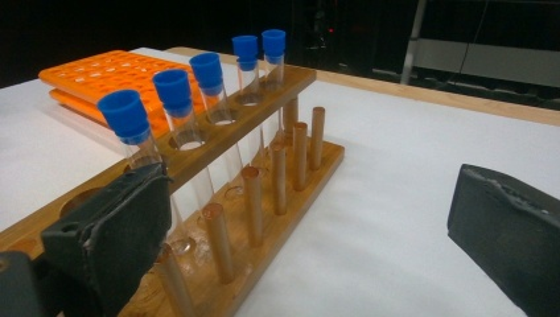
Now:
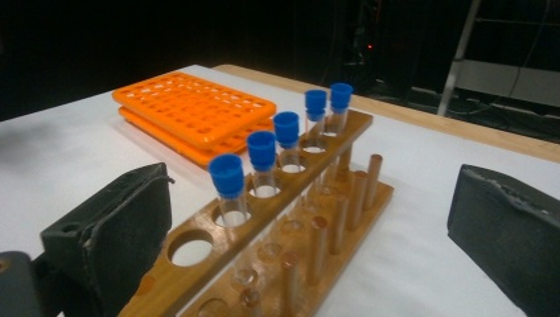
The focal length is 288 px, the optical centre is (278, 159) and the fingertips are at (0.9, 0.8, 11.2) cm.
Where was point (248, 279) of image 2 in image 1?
[185, 248]
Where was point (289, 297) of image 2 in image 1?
[223, 258]
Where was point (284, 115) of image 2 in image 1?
[203, 56]
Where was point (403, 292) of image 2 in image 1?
[354, 247]
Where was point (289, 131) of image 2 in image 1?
[209, 72]
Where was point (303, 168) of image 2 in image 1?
[235, 121]
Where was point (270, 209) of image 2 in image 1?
[192, 160]
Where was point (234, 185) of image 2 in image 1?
[133, 123]
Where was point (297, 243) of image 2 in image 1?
[241, 208]
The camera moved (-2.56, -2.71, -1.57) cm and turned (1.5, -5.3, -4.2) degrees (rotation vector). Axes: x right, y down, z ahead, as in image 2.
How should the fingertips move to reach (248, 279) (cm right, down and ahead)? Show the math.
In image 1: (185, 248)
Lens distortion: small
With the camera's turn undone = (185, 248) rotated by (-1.5, 5.3, 4.2) degrees = (207, 248)
Disparity in x = 207 - 248 = -41 px
Pixels from centre = 207 - 278 = -71 px
Depth = (focal length * move right - pixels from centre * move ahead) / disparity = (288 * (-2.56) - (-71) * (-1.57)) / (-41) = (-737.28 - 111.47) / (-41) = -848.75 / (-41) = 20.7 cm
Right of the camera = (x - centre x) * depth / focal length = (248 - 278) * 20.7 / 288 = -2.2 cm
Down from the camera = (y - centre y) * depth / focal length = (279 - 159) * 20.7 / 288 = 8.6 cm
From the fingertips = (right, down, depth) - fingertips = (-2.2, 8.6, 20.7) - (0.9, 0.8, 11.2) = (-3.1, 7.8, 9.5) cm
Between the fingers? no
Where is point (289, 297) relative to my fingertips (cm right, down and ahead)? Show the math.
In image 1: (223, 258)
Lens distortion: small
With the camera's turn undone = (223, 258) rotated by (-1.5, 5.3, 4.2) degrees = (243, 262)
Disparity in x = 243 - 289 = -46 px
Pixels from centre = 243 - 278 = -35 px
Depth = (focal length * move right - pixels from centre * move ahead) / disparity = (288 * (-2.56) - (-35) * (-1.57)) / (-46) = (-737.28 - 54.95) / (-46) = -792.23 / (-46) = 17.2 cm
Right of the camera ~ 0.7 cm
Down from the camera ~ 8.4 cm
From the fingertips = (right, down, depth) - fingertips = (0.7, 8.4, 17.2) - (0.9, 0.8, 11.2) = (-0.2, 7.6, 6.0) cm
Between the fingers? no
